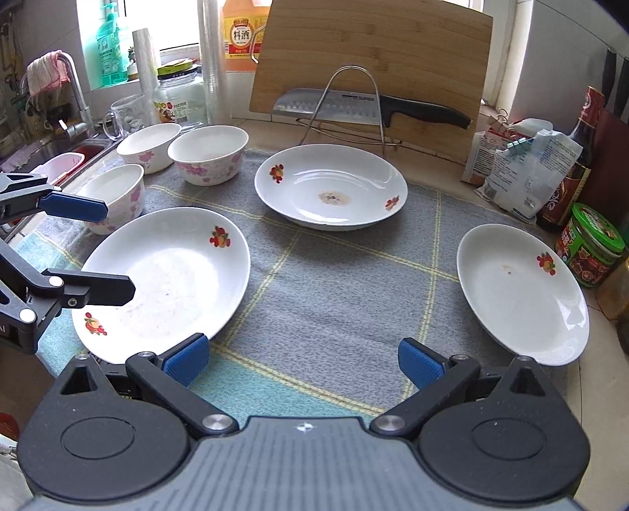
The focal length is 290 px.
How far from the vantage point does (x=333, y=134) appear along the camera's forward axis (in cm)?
48.6

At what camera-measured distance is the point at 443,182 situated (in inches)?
15.67

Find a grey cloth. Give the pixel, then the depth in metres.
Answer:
(334, 283), 0.267 metres

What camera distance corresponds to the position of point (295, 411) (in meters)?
0.190

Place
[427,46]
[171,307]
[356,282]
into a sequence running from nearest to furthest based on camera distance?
1. [171,307]
2. [356,282]
3. [427,46]

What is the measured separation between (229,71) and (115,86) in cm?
40.9

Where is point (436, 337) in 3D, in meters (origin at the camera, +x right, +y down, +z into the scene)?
(0.112, 0.059, 0.229)

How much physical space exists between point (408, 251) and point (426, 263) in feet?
0.077

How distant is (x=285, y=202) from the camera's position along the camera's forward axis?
13.15 inches

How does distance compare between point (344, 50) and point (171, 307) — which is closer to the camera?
point (171, 307)

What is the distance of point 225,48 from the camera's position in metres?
0.441

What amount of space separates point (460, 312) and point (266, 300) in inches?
7.12

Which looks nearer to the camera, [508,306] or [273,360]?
[273,360]

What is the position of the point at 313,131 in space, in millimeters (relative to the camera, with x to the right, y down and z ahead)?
(15, -251, 494)

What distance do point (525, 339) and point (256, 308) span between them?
0.860ft

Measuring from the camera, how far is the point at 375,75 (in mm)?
342

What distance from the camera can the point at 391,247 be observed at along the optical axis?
30.0 cm

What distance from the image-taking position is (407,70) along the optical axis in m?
0.324

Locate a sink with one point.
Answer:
[47, 157]
